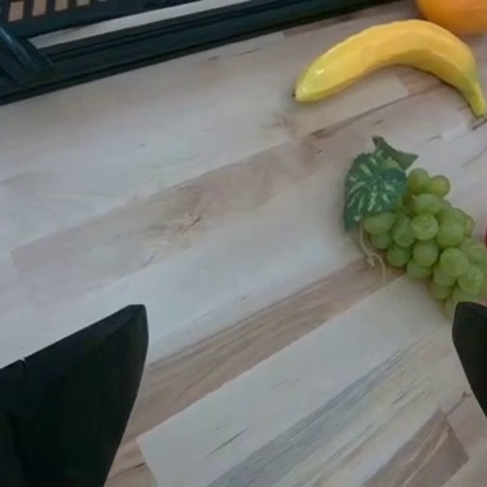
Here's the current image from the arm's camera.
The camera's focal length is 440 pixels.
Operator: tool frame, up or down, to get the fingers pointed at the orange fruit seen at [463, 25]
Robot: up
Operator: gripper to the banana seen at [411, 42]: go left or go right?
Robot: right
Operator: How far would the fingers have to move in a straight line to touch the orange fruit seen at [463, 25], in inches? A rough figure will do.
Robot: 17
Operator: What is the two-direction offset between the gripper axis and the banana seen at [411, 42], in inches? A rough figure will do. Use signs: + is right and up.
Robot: 5, 4
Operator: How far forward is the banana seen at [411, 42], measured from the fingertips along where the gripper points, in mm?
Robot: 313
